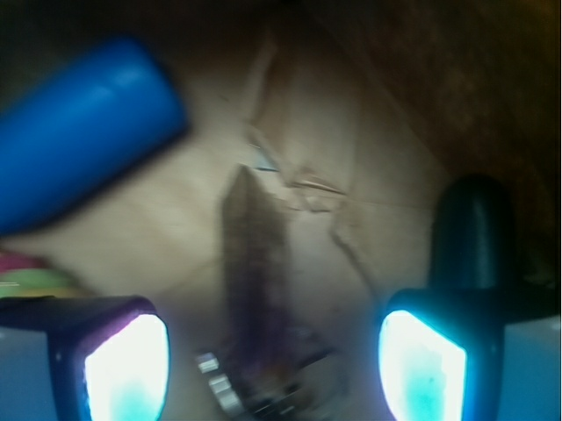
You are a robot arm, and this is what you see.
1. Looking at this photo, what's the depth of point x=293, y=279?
about 106 mm
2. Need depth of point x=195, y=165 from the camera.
about 104 mm
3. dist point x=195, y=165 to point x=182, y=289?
about 44 mm
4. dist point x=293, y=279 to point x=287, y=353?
about 27 mm
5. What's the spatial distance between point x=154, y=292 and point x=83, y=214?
about 36 mm
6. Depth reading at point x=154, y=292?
about 99 mm
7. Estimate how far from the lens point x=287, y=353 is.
about 104 mm
